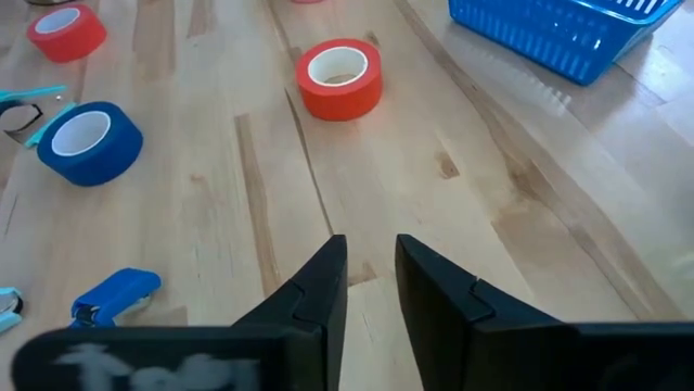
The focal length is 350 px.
Q: For the fingers to point straight at the red tape roll at x=341, y=99, how much horizontal and vertical travel is needed (m)?
A: 0.013 left; 0.032 up
Q: For the fingers to point straight at the blue plastic basket at x=575, y=34, how much horizontal and vertical travel is needed (m)?
A: 0.133 right; 0.072 up
Q: For the fingers to point straight at the blue stapler at x=119, y=297, how much horizontal and vertical travel is needed (m)?
A: 0.121 left; 0.052 down
